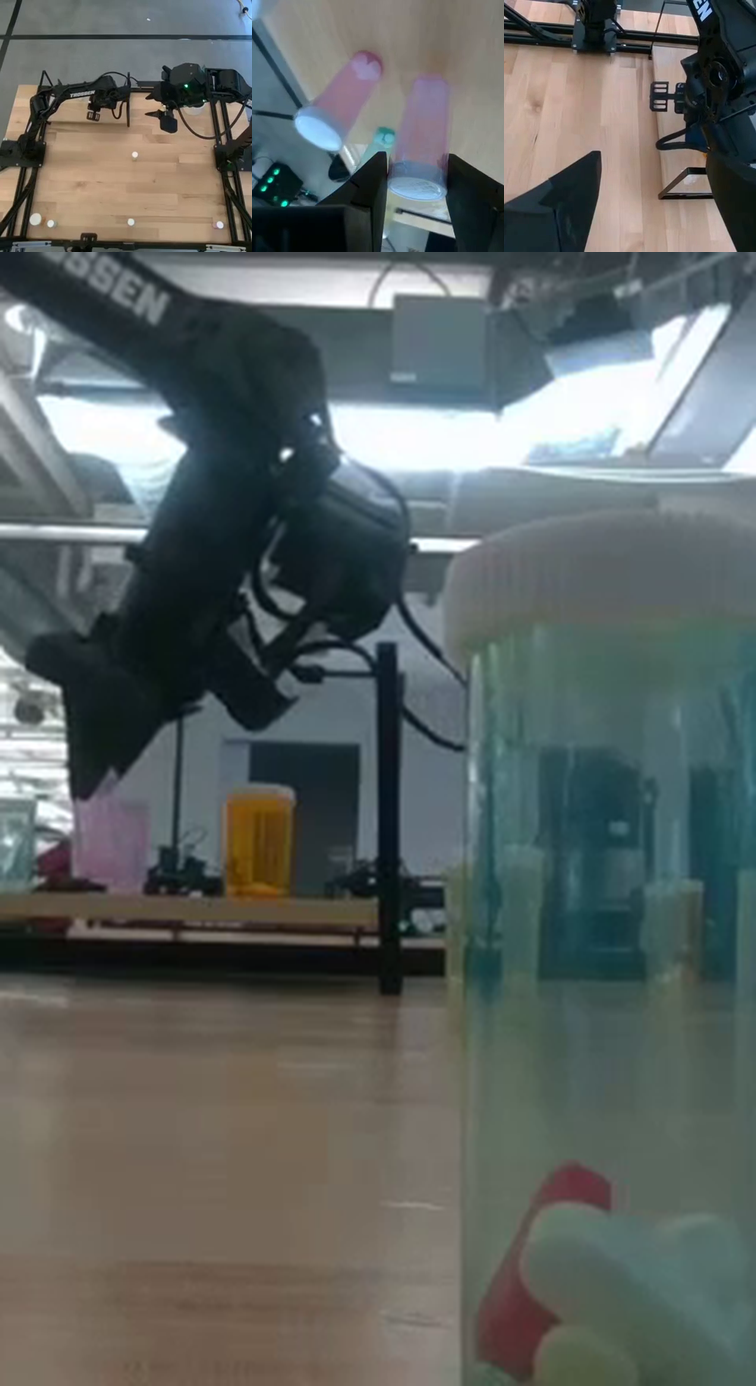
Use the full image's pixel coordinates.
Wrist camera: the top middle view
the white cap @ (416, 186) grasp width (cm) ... 2.2
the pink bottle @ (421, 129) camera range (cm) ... 10.3
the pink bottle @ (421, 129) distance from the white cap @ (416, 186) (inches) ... 1.0
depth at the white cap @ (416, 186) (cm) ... 9.1
